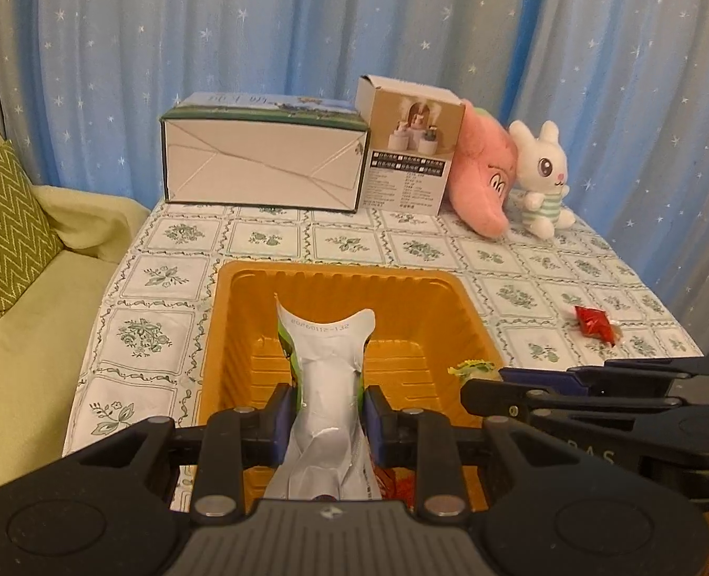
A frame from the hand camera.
Q: Please report the distance between the lens and pixel 264,193.
A: 0.511 metres
Q: Depth estimate for pixel 595,166, please.
A: 0.791 metres
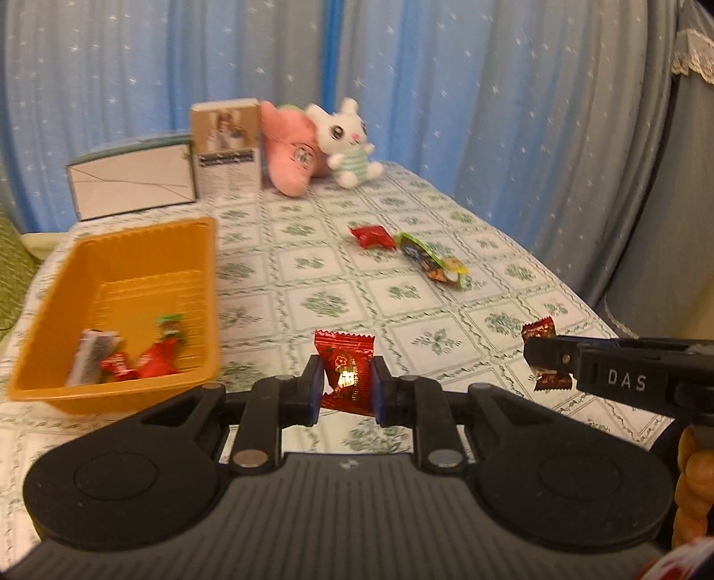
Q: Please report the distance between the lens and pixel 312,349.
A: 0.327 metres
Q: Depth estimate for pixel 361,13, please.
A: 0.619 metres
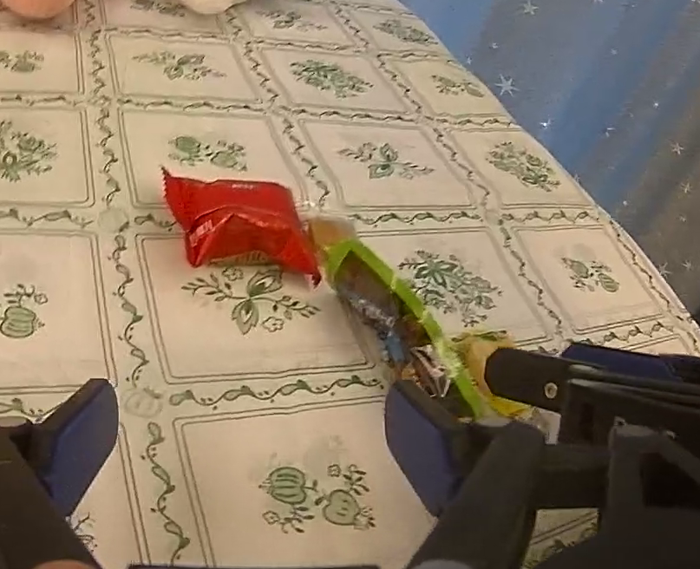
Q: Please report the distance between the lens and pixel 421,92.
A: 0.426 metres
Q: Depth estimate for pixel 157,349, please.
A: 0.222 metres
